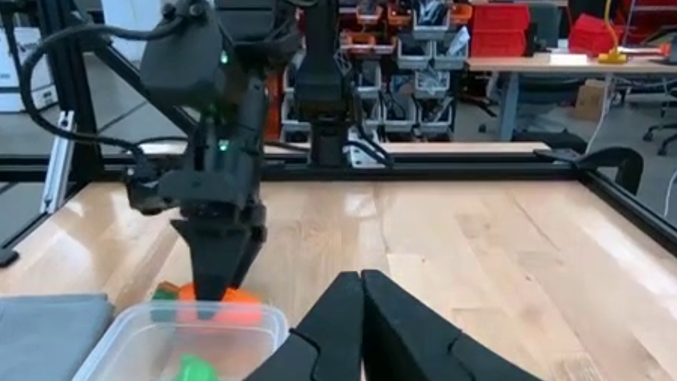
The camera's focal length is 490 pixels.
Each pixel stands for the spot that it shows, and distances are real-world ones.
> Say how far point (411, 285) is from point (397, 173).
26.9 cm.
> Can you tell if point (659, 338) is closer to the camera than point (588, 11)? Yes or no?
Yes.
> Estimate how far from the lens point (397, 173) is.
70.9 cm.
> Point (411, 285) is how far from the camera?
46.7 cm.
> camera to point (561, 128) distance pls
332.5 cm.
> Camera-to-point (501, 312) range?
42.9 cm.
> How far is point (561, 128) away from point (501, 312)?
322.9 cm.
> How far back from the lens is point (258, 53)?
40.0 cm.
